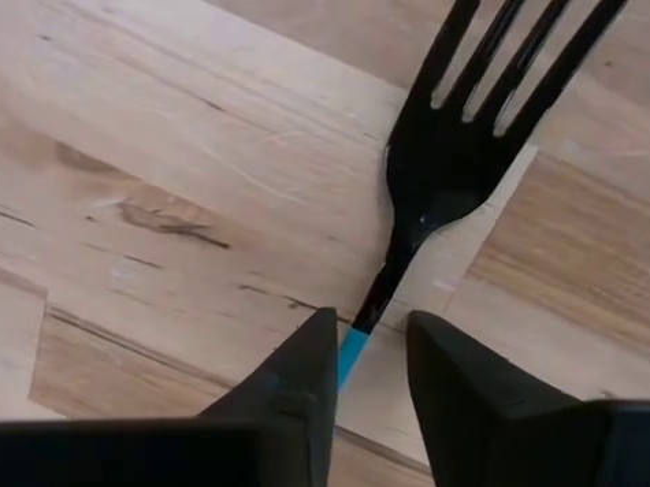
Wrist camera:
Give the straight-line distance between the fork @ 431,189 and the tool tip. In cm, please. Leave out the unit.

4.0

